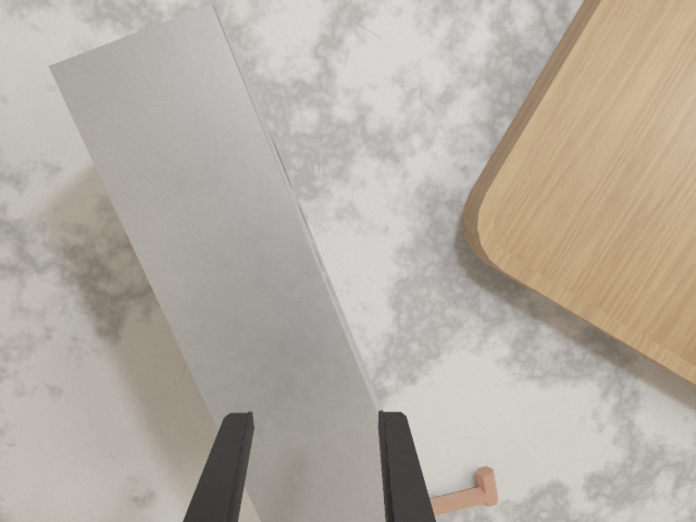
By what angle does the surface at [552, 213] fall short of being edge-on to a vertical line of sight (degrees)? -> 90 degrees.
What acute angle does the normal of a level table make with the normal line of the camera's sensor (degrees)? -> 10 degrees.
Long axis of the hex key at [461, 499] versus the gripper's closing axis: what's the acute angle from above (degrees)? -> 12 degrees.
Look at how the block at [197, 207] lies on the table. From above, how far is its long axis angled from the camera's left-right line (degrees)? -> 69 degrees.
